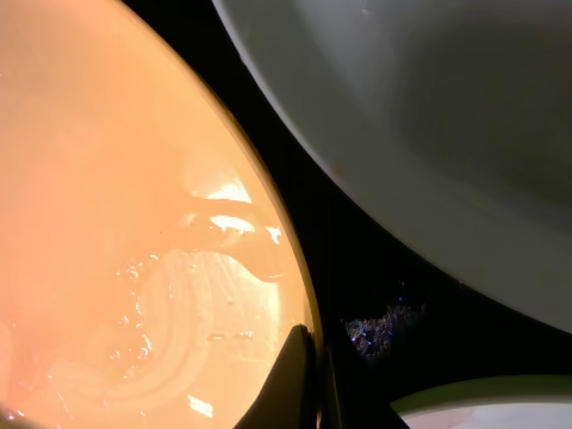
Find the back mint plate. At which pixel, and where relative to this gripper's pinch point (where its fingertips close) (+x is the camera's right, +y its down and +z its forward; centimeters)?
(503,156), offset (3.6, -4.5, -2.4)

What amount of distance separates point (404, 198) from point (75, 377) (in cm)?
12.8

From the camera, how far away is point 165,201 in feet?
0.343

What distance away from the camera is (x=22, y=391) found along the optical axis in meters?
0.149

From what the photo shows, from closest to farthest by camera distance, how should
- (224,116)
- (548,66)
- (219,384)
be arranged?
1. (548,66)
2. (224,116)
3. (219,384)

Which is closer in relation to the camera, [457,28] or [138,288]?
[457,28]

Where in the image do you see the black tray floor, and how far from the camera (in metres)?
[384,274], 0.090 metres

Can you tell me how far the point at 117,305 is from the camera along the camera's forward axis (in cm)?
12.0

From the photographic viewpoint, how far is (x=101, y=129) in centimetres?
10.3

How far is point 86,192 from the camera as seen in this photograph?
0.112m

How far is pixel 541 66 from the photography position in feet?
0.211

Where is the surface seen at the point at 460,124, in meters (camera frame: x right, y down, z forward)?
(0.033, -0.017, 0.071)

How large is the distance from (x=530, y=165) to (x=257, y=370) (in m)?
0.083

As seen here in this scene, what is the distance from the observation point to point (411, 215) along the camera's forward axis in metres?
0.077

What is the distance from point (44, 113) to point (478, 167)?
108 mm

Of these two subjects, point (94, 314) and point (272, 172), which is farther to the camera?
point (94, 314)

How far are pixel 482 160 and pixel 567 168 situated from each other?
15mm

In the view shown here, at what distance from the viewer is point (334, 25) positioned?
0.230 feet

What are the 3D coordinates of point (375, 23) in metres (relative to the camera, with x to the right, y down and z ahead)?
(0.016, -0.035, 0.069)
